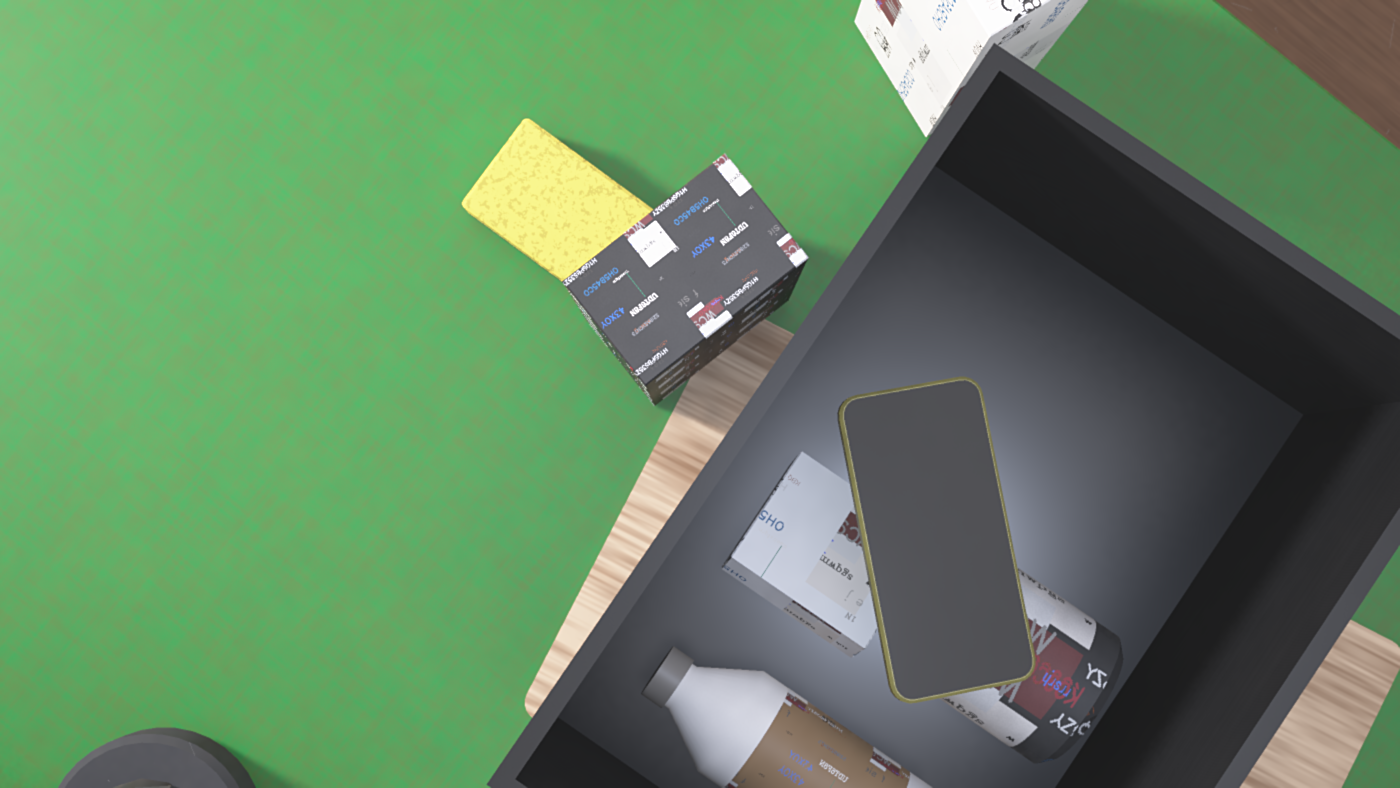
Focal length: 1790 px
Between the point at x=1357, y=218 and the box near x=688, y=279, the one that lies farther from the camera is the point at x=1357, y=218.
The estimated distance from the box near x=688, y=279 to the phone near x=936, y=539 is 18.9 centimetres.
The direct distance between the point at x=828, y=295 and the bottle near x=764, y=732 works out to 25.8 centimetres.
Measured point to point, the point at x=1078, y=728 and the point at x=827, y=783 are 12.8 centimetres apart.
